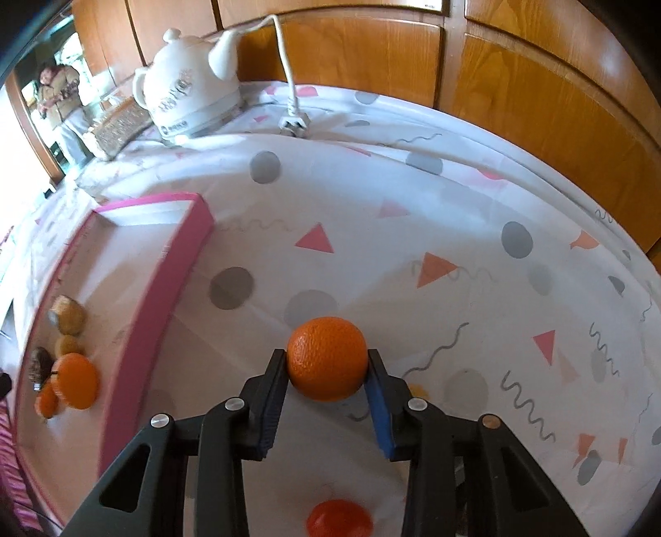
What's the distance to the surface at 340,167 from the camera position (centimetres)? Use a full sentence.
The distance between the lens and the surface at 340,167 is 18.7 centimetres.
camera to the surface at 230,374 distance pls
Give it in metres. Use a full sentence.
From where the picture was taken, the surface at 230,374 is about 0.129 metres away.
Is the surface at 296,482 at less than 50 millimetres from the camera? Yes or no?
No
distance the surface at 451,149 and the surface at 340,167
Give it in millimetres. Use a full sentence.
A straight line from the surface at 451,149 to the surface at 340,167 would be 126 millimetres long.
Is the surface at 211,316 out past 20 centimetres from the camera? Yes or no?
No
